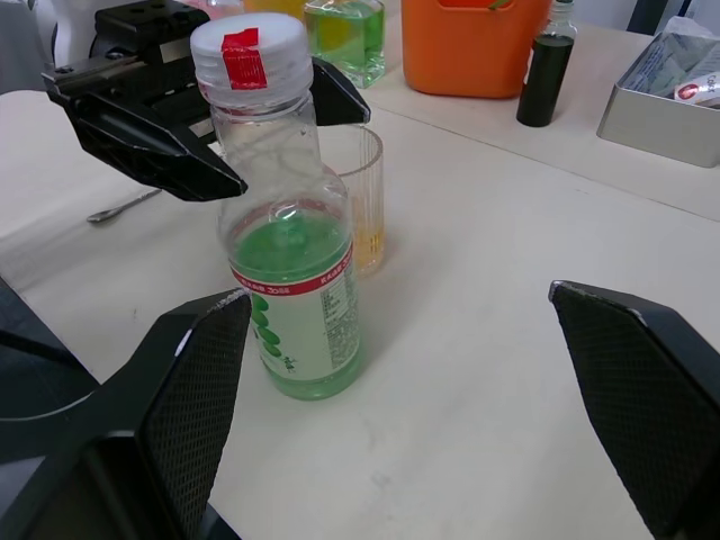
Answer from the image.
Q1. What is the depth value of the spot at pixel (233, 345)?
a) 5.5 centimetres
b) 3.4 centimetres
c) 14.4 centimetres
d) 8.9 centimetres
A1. d

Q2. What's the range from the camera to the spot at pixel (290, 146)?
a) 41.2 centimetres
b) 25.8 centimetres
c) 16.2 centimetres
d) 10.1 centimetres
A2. c

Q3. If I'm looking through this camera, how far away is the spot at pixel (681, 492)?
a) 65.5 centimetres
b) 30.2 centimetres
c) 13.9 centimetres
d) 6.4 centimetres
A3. d

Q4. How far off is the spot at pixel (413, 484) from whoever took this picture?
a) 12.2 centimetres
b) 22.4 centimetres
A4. b

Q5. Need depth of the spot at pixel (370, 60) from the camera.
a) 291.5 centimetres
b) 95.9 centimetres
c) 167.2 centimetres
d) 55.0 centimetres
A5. d

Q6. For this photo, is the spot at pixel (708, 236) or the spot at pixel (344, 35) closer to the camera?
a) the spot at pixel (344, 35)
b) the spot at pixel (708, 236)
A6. b

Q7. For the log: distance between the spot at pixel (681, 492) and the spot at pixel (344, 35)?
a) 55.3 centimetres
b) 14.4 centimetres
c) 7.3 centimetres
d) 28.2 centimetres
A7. a

